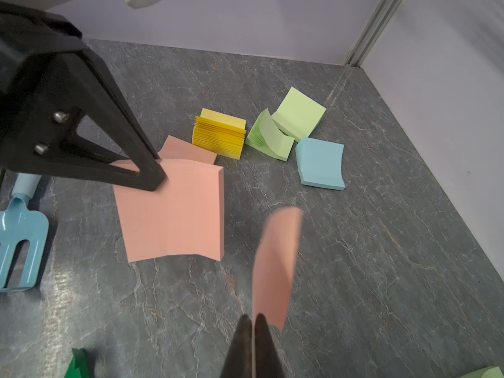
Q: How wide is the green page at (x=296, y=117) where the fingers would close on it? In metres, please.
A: About 0.08 m.
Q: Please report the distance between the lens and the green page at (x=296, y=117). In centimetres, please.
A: The green page at (x=296, y=117) sits about 42 cm away.
